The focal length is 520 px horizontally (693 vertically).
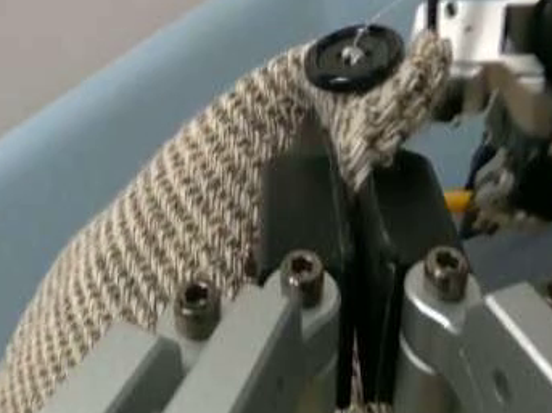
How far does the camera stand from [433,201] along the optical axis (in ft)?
0.362

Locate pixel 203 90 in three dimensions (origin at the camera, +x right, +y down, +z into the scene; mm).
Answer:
(-103, -124, 734)

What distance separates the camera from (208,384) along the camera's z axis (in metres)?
0.072

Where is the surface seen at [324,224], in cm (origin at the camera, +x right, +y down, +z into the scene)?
(1.0, 0.2, 10.6)

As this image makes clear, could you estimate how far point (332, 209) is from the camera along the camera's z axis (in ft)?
0.360

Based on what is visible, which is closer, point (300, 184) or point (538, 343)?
point (538, 343)

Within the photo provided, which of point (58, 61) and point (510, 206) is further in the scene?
point (58, 61)

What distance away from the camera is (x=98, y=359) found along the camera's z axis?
7.7cm

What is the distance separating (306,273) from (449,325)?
1.00 inches

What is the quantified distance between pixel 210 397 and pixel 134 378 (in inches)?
0.47

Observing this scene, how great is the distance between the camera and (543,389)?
7.1cm

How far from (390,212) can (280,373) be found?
0.039 m

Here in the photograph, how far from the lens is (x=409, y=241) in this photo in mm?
101

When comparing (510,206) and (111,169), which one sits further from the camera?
(111,169)

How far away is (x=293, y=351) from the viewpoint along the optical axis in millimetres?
86

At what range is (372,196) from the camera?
0.112m

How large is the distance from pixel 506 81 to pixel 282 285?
0.673 feet

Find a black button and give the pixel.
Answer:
(354, 57)
